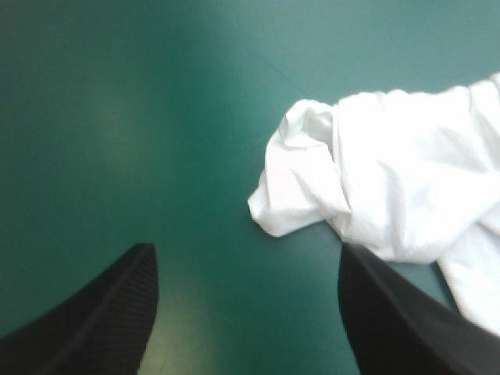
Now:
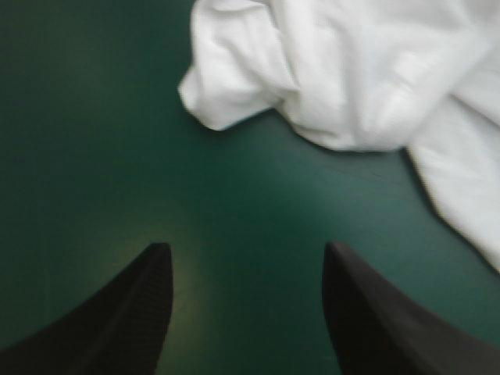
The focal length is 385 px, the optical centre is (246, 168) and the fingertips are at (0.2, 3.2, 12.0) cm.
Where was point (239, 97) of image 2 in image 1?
[298, 212]
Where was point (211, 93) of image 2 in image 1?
[275, 208]
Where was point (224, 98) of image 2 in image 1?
[286, 213]
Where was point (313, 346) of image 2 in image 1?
out of view
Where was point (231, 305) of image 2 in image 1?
out of view
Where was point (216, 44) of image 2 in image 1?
[283, 171]
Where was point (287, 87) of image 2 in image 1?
[340, 207]
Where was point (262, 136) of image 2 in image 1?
[314, 242]
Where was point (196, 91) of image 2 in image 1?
[262, 205]
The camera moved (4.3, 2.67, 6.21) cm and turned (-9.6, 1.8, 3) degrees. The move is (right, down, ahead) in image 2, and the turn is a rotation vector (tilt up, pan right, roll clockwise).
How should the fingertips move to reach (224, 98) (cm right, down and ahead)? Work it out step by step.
Match in image 1: (286, 213)
Lens distortion: small
Without the rotation = (286, 213) rotated by (9.6, -1.8, -3) degrees = (274, 146)
Shift in x = 274 - 224 = 50 px
Pixels from centre = 274 - 246 = 28 px
Depth = (focal length × move right - pixels from centre × move ahead) / shift = (385 × 4.3 - 28 × 6.21) / 50 = (1655.5 - 173.88) / 50 = 1481.62 / 50 = 29.6 cm
Right of the camera = (x - centre x) × depth / focal length = (224 - 246) × 29.6 / 385 = -1.7 cm
Down from the camera = (y - centre y) × depth / focal length = (98 - 168) × 29.6 / 385 = -5.4 cm
Offset = (right, down, depth) - fingertips = (-1.7, -5.4, 29.6) - (0.2, 3.2, 12.0) = (-1.9, -8.6, 17.6) cm
Is that point where the fingertips would close? no
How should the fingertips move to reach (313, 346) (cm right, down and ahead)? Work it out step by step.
Match in image 1: out of view, so can't triangulate
Estimated depth ≈ 28.2 cm
Right of the camera ≈ 4.8 cm
Down from the camera ≈ 12.9 cm
Offset = (right, down, depth) - fingertips = (4.8, 12.9, 28.2) - (0.2, 3.2, 12.0) = (4.6, 9.7, 16.2) cm
Is that point where the fingertips would close? no
